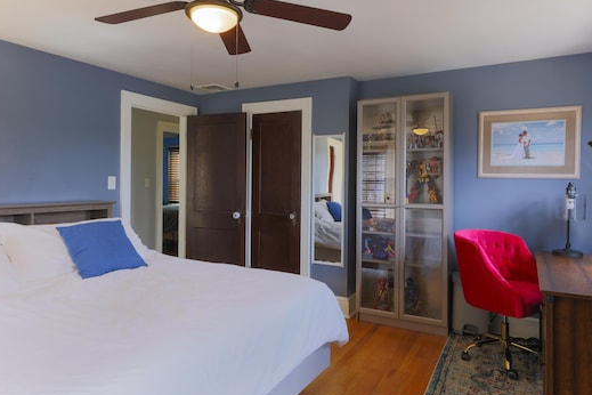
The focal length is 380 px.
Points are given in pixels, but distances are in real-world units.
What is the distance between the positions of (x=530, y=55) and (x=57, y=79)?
392 centimetres

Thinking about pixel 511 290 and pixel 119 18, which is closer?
pixel 119 18

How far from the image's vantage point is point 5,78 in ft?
9.35

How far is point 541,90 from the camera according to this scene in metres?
3.18

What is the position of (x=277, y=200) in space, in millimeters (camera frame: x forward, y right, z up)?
(4079, -194, -28)

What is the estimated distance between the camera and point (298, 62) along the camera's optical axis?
3.28m

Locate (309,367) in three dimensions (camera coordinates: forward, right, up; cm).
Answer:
(230, 8, -101)

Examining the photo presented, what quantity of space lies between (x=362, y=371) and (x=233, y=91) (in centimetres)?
320

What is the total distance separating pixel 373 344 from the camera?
10.4ft

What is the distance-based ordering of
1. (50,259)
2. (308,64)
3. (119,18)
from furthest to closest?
1. (308,64)
2. (50,259)
3. (119,18)

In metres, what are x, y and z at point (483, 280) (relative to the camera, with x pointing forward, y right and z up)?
(2.71, 1.33, -0.59)

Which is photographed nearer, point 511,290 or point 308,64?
point 511,290

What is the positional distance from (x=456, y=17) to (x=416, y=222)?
1778mm

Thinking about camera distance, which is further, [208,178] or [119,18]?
[208,178]

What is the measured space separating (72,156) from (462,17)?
10.6ft

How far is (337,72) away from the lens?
11.8 ft

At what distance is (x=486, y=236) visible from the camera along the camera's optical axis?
125 inches

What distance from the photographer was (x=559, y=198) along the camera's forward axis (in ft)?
10.4

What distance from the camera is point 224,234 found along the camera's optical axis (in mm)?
4259

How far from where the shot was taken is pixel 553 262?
2659 millimetres

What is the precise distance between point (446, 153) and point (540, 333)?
161 centimetres

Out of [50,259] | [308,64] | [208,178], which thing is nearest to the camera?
[50,259]

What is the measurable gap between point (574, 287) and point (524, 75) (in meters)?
2.03
